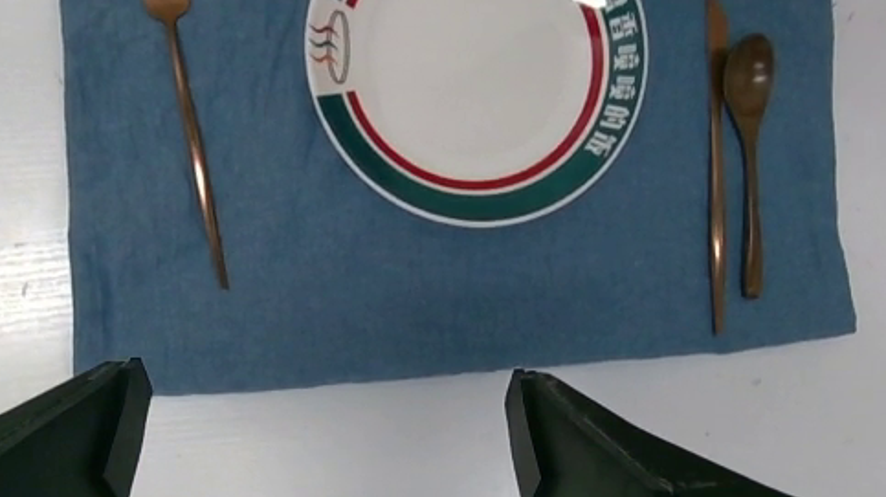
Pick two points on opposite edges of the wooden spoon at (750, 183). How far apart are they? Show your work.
Actual span: about 15.9 cm
Opposite edges: (750, 35), (750, 298)
Span in the image = 298 - 35 = 263 px
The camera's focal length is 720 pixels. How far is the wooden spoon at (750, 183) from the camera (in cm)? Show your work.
Distance = focal length * actual span / span in the image = 720 * 15.9 / 263 = 43.5 cm
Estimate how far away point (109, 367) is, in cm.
14.2
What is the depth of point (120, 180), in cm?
40.9
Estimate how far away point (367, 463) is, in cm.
43.7
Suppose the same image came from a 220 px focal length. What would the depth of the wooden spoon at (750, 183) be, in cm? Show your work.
Distance = focal length * actual span / span in the image = 220 * 15.9 / 263 = 13.3 cm
